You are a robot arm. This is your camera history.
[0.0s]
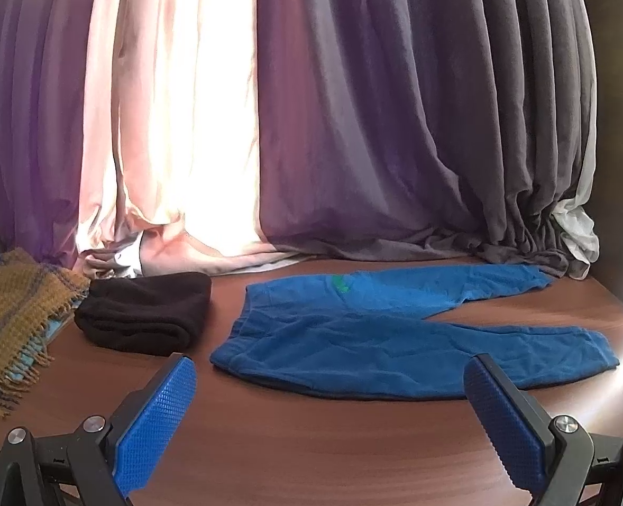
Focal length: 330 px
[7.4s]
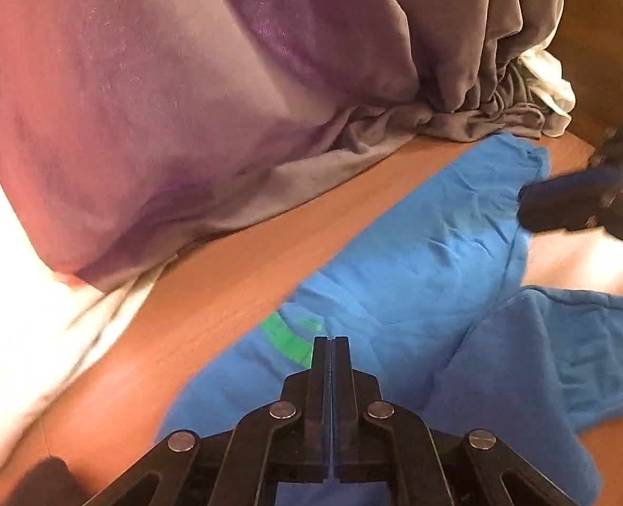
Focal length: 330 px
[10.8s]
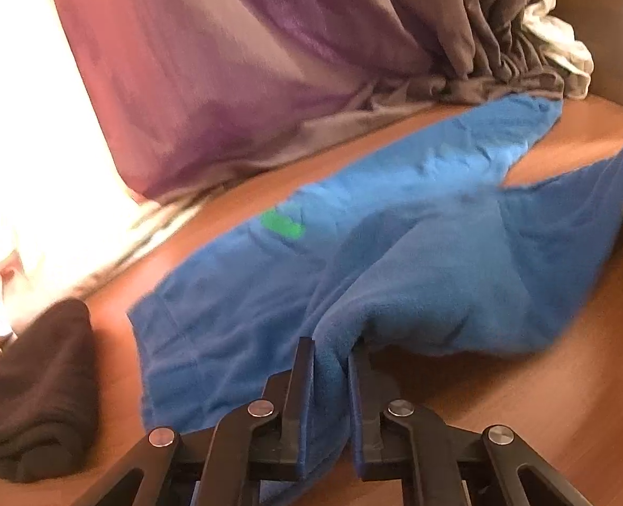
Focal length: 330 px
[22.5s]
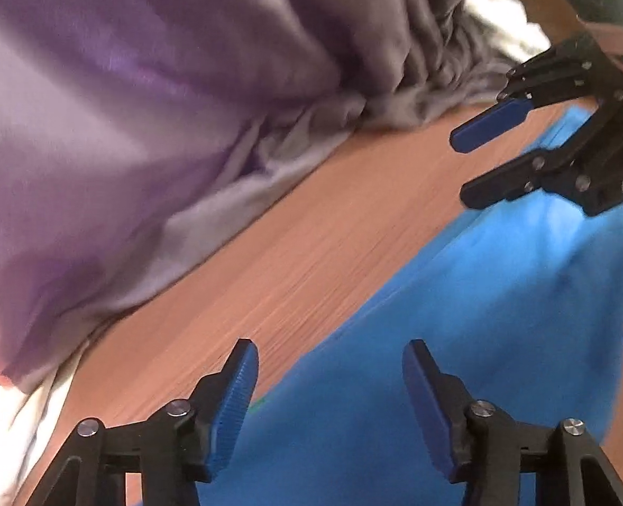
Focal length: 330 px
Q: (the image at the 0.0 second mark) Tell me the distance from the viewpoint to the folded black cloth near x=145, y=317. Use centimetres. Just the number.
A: 47.7
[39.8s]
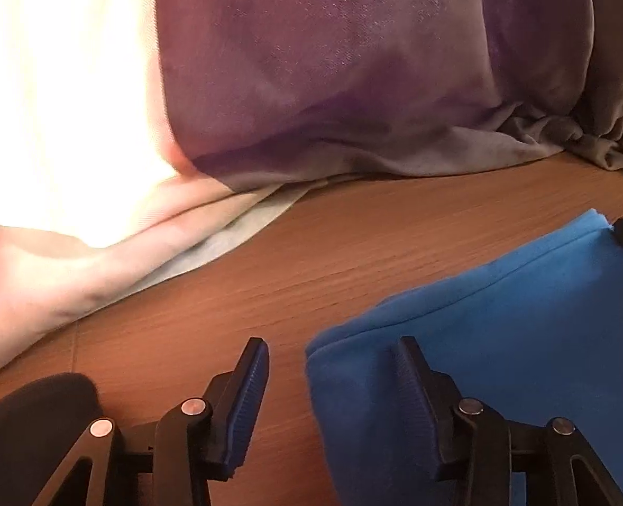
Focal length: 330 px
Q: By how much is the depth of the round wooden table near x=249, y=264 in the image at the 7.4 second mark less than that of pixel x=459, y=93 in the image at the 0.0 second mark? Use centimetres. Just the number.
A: 20.9
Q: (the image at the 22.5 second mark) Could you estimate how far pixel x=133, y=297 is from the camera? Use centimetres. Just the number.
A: 25.4
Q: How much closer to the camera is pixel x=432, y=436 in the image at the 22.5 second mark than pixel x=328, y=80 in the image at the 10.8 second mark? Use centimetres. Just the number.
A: 36.5
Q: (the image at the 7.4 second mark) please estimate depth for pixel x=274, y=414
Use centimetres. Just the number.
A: 7.7
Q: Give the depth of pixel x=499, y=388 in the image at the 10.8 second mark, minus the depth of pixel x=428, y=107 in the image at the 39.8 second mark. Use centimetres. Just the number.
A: -12.6
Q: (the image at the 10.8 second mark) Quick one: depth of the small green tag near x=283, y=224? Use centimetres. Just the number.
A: 31.1
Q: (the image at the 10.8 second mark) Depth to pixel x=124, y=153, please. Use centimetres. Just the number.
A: 37.5
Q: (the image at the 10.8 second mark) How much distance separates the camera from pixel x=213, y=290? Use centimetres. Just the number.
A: 27.8
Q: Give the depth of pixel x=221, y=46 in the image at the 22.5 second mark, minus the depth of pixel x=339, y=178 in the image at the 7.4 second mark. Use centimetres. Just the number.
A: -16.7
